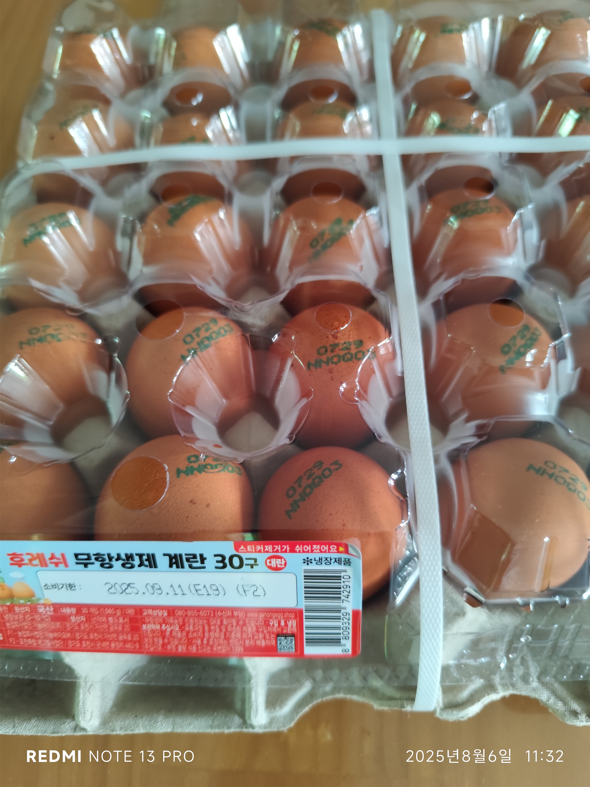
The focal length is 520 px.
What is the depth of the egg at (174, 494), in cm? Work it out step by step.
Endpoints: (98, 500), (253, 500)
True size ≈ 4.8 cm
Size in pixels = 253 - 98 = 155 px
Depth = focal length × true size / size in pixels = 520 × 4.8 / 155 = 16.1 cm
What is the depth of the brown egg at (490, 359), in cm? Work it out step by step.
Endpoints: (427, 375), (549, 375)
True size ≈ 4.2 cm
Size in pixels = 549 - 427 = 122 px
Depth = focal length × true size / size in pixels = 520 × 4.2 / 122 = 17.9 cm
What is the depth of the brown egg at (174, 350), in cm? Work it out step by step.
Endpoints: (217, 312), (143, 430)
True size ≈ 4.9 cm
Size in pixels = √((217 - 143)² + (430 - 312)²) = 139 px
Depth = focal length × true size / size in pixels = 520 × 4.9 / 139 = 18.3 cm
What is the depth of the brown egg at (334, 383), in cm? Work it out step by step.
Endpoints: (335, 302), (335, 445)
True size ≈ 4.8 cm
Size in pixels = 445 - 302 = 143 px
Depth = focal length × true size / size in pixels = 520 × 4.8 / 143 = 17.5 cm
